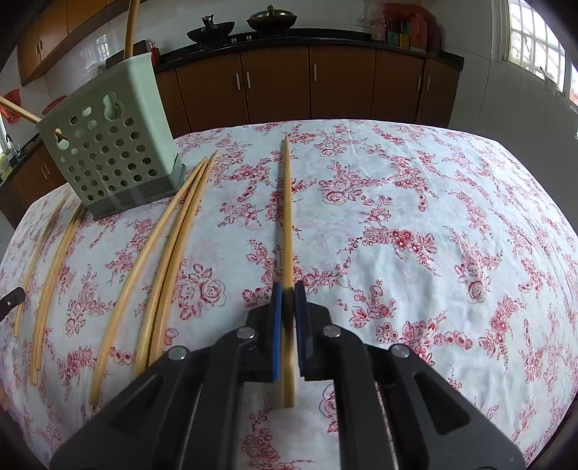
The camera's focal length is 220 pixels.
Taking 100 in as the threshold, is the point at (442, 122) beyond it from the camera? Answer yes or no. no
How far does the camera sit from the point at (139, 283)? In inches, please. 5.4 in
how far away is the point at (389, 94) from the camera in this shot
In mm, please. 1129 mm
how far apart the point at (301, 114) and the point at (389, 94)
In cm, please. 62.3 cm
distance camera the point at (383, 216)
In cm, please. 17.0 cm
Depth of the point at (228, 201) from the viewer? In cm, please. 18.9 cm
